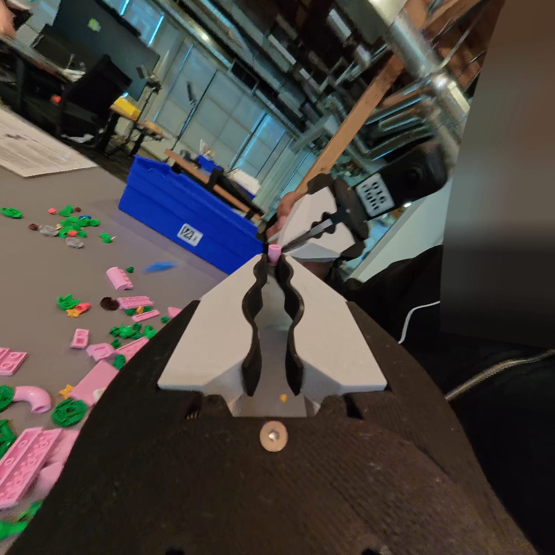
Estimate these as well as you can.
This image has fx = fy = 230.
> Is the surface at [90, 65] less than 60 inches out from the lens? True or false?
false
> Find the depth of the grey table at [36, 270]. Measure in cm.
21.6 centimetres
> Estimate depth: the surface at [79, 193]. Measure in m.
0.392 metres
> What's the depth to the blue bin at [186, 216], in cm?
45.5 centimetres
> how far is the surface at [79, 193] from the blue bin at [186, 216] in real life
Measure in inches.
6.6 inches
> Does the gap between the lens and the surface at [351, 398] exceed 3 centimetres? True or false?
true
